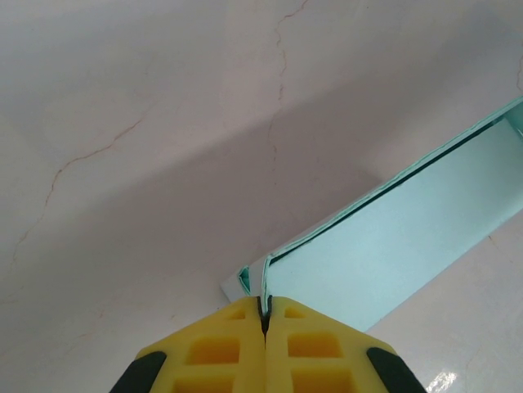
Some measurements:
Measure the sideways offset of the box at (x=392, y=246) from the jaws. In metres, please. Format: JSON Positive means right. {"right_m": 0.054}
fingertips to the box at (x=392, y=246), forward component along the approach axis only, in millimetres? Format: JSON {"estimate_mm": 46}
